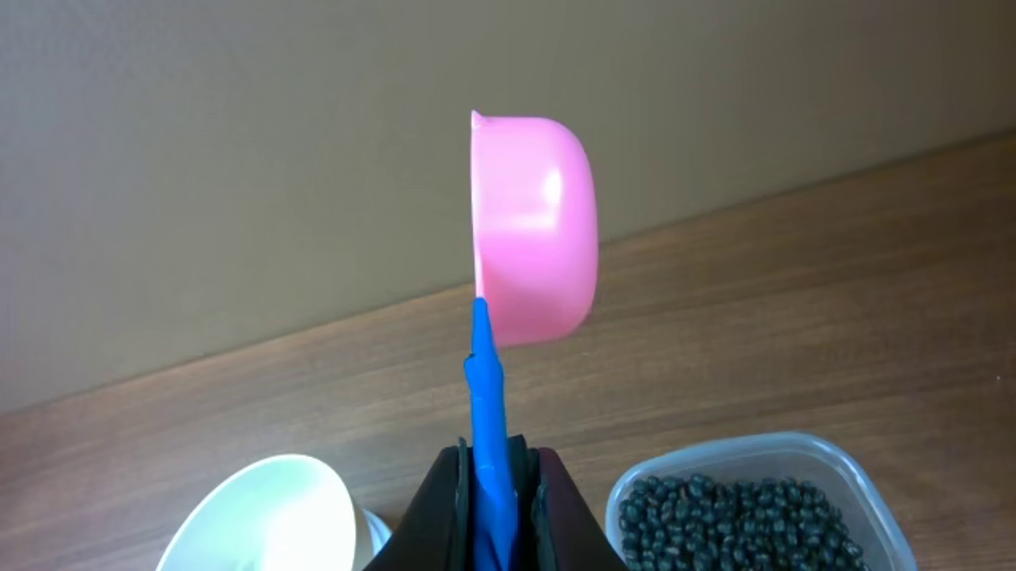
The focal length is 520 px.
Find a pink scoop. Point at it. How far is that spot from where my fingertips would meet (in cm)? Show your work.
Where the fingertips would meet: pixel (501, 473), depth ≈ 9.5 cm
Pink scoop: pixel (534, 197), depth ≈ 12.9 cm
Ahead = object depth - fingertip depth = 12.9 - 9.5 = 3.4 cm
Right of the fingertips ≈ 0.8 cm
Down from the fingertips ≈ -5.7 cm
Distance = √(ahead² + right² + down²) = √(3.4² + 0.8² + (-5.7)²) = 6.7 cm
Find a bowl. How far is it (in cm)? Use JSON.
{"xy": [781, 454], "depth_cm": 33.7}
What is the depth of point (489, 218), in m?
0.128
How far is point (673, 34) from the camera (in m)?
0.440
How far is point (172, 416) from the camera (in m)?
0.638
